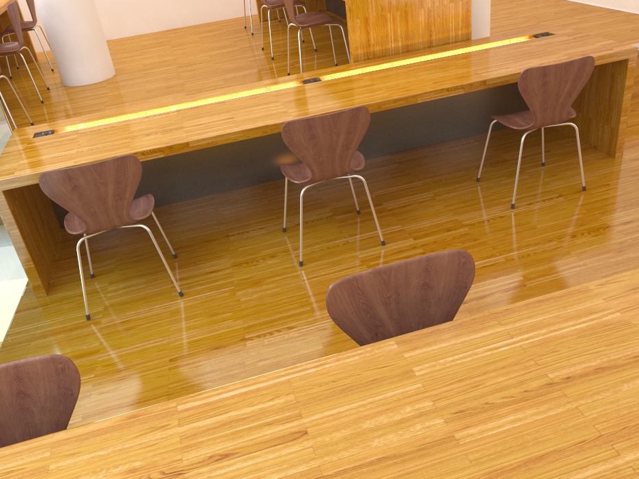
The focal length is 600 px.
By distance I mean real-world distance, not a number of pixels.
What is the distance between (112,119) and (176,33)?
11.6 feet

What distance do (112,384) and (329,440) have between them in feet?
4.54

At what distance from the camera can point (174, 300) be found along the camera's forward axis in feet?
8.85

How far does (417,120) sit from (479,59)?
61cm

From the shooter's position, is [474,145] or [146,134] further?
[474,145]

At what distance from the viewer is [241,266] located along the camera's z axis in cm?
288

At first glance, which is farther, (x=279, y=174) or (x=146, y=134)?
(x=279, y=174)

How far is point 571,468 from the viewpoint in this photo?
103cm

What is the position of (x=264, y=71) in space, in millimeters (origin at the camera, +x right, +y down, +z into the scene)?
(-412, -1251, 4519)

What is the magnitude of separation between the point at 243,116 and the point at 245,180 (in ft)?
2.57

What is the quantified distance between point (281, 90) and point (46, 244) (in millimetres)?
1444

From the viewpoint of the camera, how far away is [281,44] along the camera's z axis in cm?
526

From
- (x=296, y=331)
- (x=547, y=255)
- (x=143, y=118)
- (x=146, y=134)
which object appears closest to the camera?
(x=296, y=331)

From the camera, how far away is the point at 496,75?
9.81 ft

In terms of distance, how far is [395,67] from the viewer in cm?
334

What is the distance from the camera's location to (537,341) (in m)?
1.31

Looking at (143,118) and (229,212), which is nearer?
(143,118)

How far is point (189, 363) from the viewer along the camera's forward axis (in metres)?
2.31

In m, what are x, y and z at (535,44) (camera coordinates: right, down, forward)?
(1.21, -1.09, 3.40)

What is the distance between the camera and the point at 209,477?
3.61 ft

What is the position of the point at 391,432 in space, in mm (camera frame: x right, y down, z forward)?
(137, 365, 1140)

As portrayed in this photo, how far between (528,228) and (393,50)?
1.40 meters

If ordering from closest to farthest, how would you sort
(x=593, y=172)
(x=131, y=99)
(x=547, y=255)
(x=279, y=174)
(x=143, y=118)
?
(x=547, y=255) → (x=143, y=118) → (x=593, y=172) → (x=279, y=174) → (x=131, y=99)
